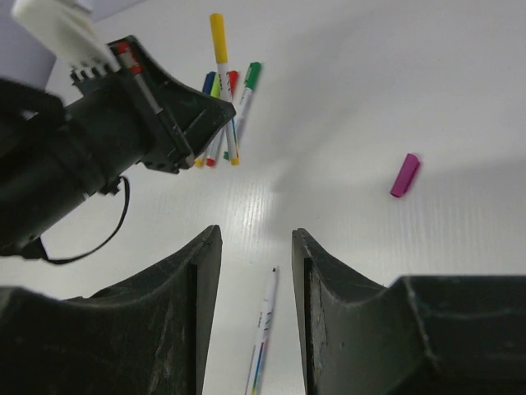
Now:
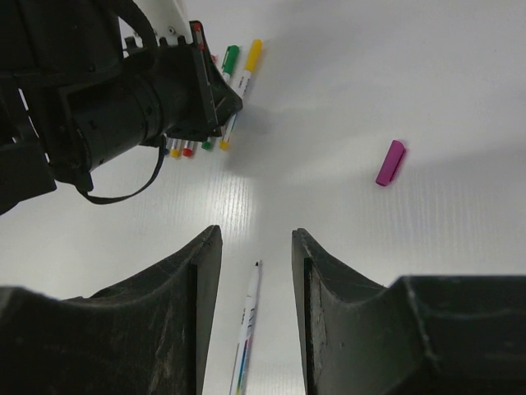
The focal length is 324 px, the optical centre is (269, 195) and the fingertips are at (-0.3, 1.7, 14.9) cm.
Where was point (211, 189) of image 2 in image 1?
[232, 198]
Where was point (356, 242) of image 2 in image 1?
[370, 251]
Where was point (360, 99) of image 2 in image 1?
[375, 114]
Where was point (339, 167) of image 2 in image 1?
[354, 179]
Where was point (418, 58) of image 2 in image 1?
[432, 75]
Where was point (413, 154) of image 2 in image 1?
[427, 167]
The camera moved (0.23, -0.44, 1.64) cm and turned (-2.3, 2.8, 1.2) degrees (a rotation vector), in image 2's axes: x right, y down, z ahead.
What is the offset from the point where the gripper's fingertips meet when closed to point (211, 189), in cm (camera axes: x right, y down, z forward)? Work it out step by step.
Same point in image 1: (232, 198)
Lens distortion: small
With the camera's turn undone = (232, 198) rotated by (2.3, -2.8, -1.2) degrees = (216, 186)
Disparity in x = 216 − 211 = 5 px, too small to triangulate
Depth by eye ≈ 36.6 cm
Right of the camera = (x − centre x) × depth / focal length = (211 − 269) × 36.6 / 324 = -6.6 cm
Down from the camera = (y − centre y) × depth / focal length = (189 − 195) × 36.6 / 324 = -0.7 cm
From the fingertips = (right, down, depth) − fingertips = (-6.6, -0.7, 36.6) − (-0.3, 1.7, 14.9) = (-6.3, -2.4, 21.7) cm
Is that point where the fingertips would close? no
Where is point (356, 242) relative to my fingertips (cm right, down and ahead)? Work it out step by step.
Same point in image 1: (370, 251)
Lens distortion: small
With the camera's turn undone = (370, 251) rotated by (2.3, -2.8, -1.2) degrees = (353, 235)
Disparity in y = 235 − 242 = -7 px, too small to triangulate
Depth by eye ≈ 28.7 cm
Right of the camera = (x − centre x) × depth / focal length = (356 − 269) × 28.7 / 324 = 7.7 cm
Down from the camera = (y − centre y) × depth / focal length = (242 − 195) × 28.7 / 324 = 4.2 cm
From the fingertips = (right, down, depth) − fingertips = (7.7, 4.2, 28.7) − (-0.3, 1.7, 14.9) = (8.0, 2.5, 13.8) cm
Is that point where the fingertips would close? no
